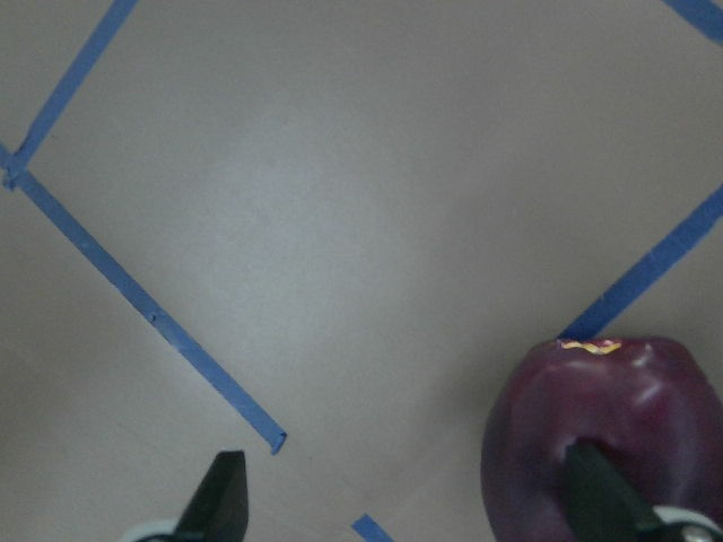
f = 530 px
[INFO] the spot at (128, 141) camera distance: 245 mm
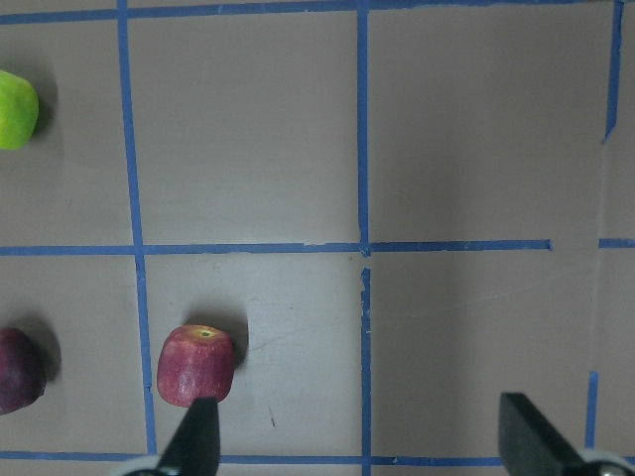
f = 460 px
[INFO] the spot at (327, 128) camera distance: 464 mm
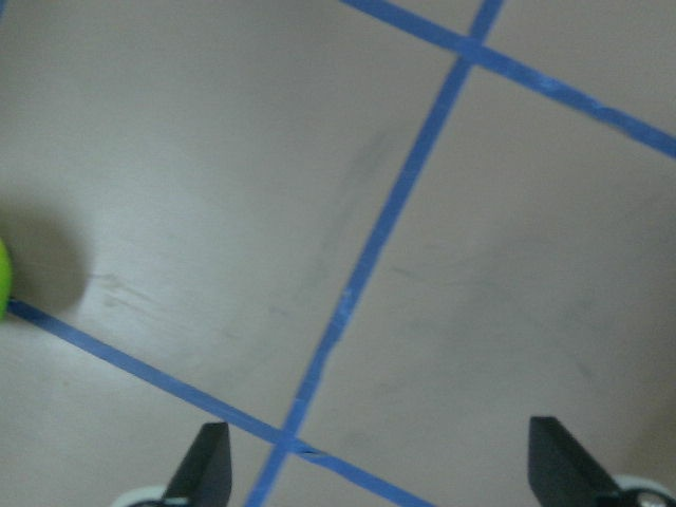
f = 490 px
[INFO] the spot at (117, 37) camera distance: 264 mm
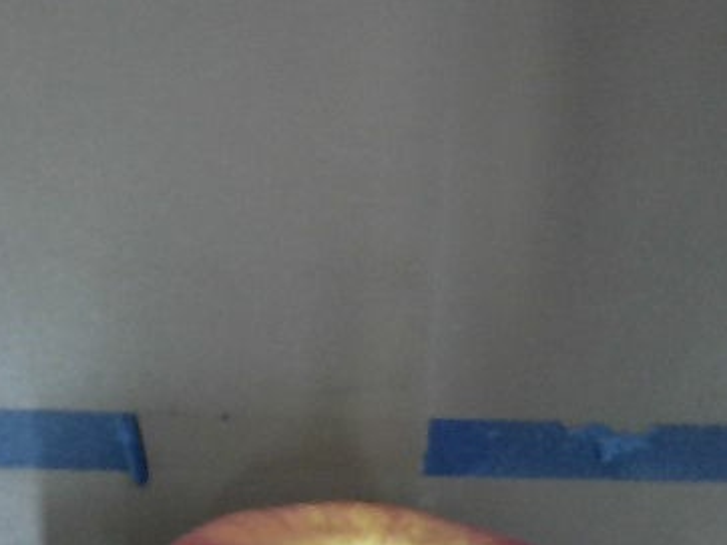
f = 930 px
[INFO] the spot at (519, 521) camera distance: 162 mm
